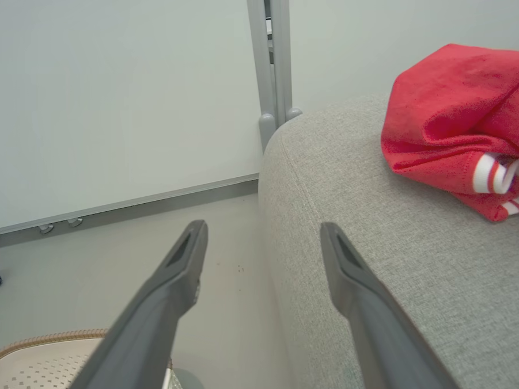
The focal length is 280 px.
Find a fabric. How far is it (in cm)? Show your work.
Location: (496, 110)
Edges: (496, 220), (513, 51)
Apparent size = √((513 − 496)² + (220 − 51)²) = 170 px
Physical size ≈ 10.6 cm
Depth = focal length × physical size / apparent size = 280 × 10.6 / 170 = 17.5 cm
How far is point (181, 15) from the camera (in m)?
0.522
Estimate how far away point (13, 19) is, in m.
0.479
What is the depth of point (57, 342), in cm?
39.1
